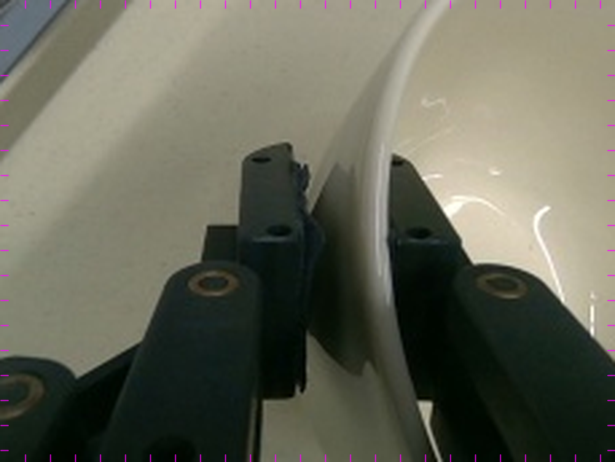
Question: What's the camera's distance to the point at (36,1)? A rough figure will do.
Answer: 15 cm.

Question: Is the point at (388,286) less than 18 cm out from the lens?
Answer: Yes.

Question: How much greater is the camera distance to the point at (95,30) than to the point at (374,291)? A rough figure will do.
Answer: 7 cm.

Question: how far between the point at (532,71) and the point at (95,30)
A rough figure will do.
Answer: 11 cm.

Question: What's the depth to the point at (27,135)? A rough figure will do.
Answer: 15 cm.

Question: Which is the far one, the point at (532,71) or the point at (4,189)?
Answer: The point at (4,189).

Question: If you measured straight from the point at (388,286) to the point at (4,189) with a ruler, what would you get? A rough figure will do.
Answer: 11 cm.

